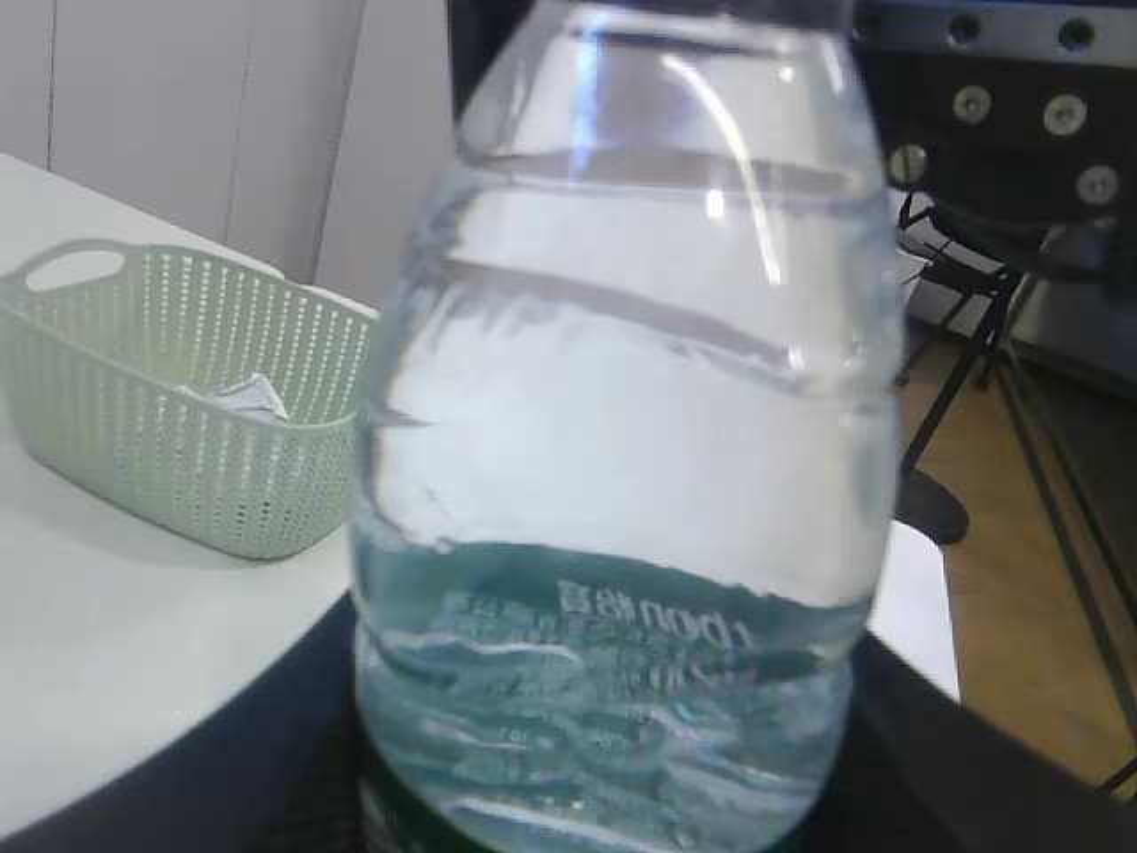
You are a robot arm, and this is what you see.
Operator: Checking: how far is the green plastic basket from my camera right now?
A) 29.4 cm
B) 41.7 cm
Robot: B) 41.7 cm
